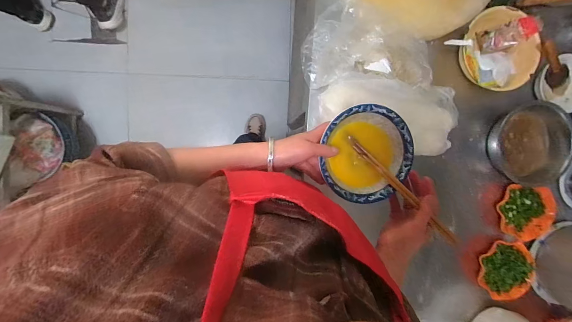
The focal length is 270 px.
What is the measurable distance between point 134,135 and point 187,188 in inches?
53.75

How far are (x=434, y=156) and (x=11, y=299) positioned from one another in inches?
30.25

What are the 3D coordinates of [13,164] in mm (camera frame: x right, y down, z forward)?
(-1015, 11, 1014)

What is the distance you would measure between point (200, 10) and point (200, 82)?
1.322 ft

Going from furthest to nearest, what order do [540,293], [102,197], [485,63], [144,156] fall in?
1. [540,293]
2. [485,63]
3. [144,156]
4. [102,197]

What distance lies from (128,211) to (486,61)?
81.2cm

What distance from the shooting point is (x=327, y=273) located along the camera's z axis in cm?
23.6

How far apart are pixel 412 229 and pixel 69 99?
67.12 inches

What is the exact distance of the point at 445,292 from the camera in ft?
2.348

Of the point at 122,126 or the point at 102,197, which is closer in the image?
the point at 102,197

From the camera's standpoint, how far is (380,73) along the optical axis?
624 mm

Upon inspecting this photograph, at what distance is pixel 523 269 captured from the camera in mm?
716

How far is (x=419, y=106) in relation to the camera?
66.1cm

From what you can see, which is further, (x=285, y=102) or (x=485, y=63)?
(x=285, y=102)

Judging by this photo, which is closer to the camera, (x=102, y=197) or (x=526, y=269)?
(x=102, y=197)

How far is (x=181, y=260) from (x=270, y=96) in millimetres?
1275

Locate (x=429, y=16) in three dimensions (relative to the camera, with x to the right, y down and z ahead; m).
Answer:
(0.326, -0.329, 0.620)

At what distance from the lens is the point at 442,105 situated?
68.0cm

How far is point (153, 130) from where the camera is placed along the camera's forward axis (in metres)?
1.380

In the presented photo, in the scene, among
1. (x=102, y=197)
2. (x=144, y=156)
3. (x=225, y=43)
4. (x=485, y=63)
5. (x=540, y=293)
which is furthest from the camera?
(x=225, y=43)

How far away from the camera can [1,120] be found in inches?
36.16

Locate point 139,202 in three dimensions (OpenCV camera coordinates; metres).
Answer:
(-0.095, 0.027, 0.177)

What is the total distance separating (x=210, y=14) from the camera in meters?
1.454
